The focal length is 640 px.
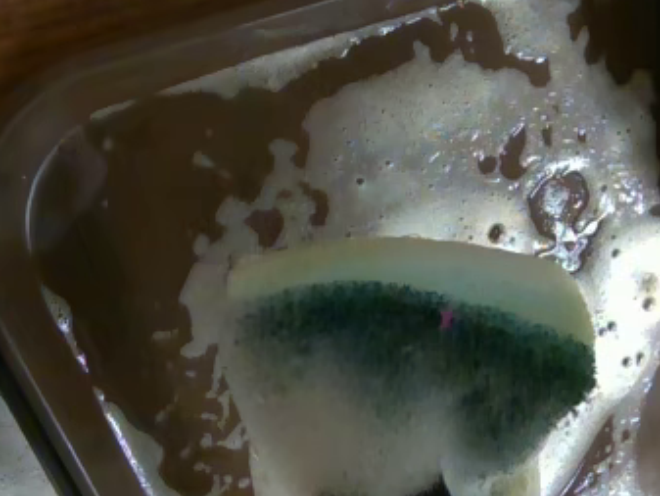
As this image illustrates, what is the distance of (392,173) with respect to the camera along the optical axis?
0.183 meters

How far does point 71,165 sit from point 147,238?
0.024 meters

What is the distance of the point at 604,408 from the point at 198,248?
17.3 cm

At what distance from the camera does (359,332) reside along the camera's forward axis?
3.62 inches

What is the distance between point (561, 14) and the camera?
7.48 inches

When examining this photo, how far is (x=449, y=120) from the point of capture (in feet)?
0.607

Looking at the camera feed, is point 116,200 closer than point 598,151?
Yes

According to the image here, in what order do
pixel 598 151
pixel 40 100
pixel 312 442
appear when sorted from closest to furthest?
pixel 312 442
pixel 40 100
pixel 598 151

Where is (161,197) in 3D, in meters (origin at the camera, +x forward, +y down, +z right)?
(0.163, -0.013, -0.041)

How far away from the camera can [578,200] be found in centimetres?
21.0

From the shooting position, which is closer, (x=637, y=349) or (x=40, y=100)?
(x=40, y=100)

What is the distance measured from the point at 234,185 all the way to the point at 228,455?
7.8cm

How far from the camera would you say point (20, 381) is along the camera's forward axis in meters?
0.158

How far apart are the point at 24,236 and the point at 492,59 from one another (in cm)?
13.4

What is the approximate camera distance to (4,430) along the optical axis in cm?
17.1

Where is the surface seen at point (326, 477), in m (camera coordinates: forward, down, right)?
(0.088, 0.032, 0.000)

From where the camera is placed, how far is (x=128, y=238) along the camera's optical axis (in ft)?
0.536

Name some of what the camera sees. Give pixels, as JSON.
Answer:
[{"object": "foamy green sponge", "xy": [410, 346]}]
